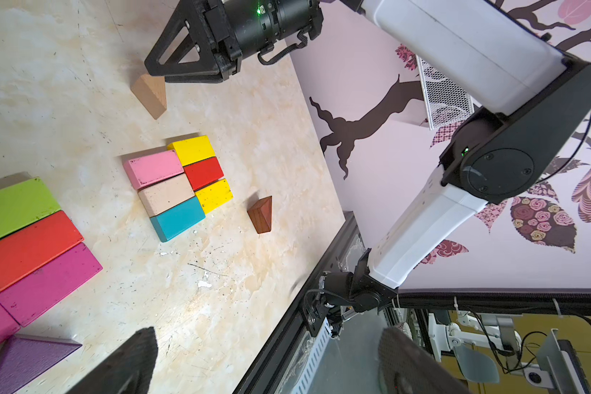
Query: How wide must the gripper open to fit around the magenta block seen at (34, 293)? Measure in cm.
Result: 2.8 centimeters
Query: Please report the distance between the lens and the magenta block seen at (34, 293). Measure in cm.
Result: 18.0 centimeters
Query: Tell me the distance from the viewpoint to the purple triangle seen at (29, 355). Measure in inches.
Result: 6.4 inches
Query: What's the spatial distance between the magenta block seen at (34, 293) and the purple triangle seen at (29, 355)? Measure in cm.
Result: 4.0 centimeters
